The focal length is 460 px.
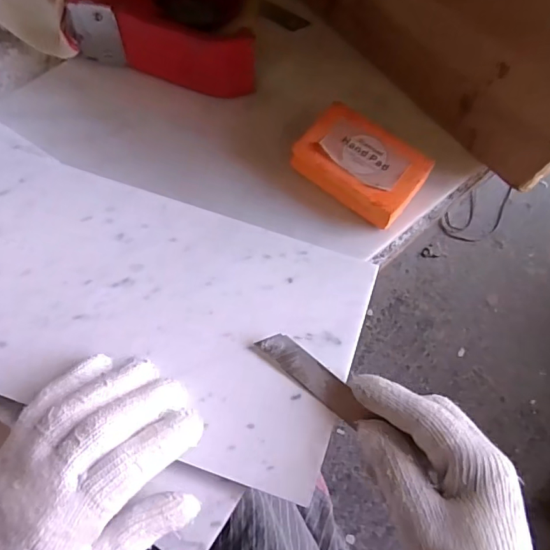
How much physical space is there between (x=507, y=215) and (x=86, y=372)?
4.148 ft

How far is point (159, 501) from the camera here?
24.4cm

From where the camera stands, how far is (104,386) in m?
0.253

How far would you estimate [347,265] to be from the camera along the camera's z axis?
30.3 centimetres

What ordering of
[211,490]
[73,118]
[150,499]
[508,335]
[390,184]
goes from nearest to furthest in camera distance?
1. [150,499]
2. [211,490]
3. [390,184]
4. [73,118]
5. [508,335]

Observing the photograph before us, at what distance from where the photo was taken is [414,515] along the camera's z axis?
0.753ft

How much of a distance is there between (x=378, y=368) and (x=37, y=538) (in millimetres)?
1018

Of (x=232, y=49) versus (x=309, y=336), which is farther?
(x=232, y=49)

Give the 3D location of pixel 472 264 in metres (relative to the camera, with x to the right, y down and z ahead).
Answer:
(0.525, -0.027, 1.219)

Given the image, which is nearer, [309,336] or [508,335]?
[309,336]

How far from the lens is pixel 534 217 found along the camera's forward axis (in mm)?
1271

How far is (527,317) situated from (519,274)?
4.83 inches

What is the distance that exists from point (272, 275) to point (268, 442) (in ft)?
0.334

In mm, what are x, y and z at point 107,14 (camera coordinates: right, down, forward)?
(-130, -203, 361)

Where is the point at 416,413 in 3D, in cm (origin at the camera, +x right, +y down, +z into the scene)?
(7.5, 7.4, 24.4)

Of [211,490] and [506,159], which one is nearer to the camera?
[211,490]

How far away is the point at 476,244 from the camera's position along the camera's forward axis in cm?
124.2

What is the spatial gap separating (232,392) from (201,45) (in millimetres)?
267

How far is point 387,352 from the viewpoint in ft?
3.800

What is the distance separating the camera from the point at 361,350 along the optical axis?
1.164m

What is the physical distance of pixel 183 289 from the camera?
29.6 cm

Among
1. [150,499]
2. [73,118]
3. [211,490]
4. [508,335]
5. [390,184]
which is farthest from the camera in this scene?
[508,335]

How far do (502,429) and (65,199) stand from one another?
1.118 meters
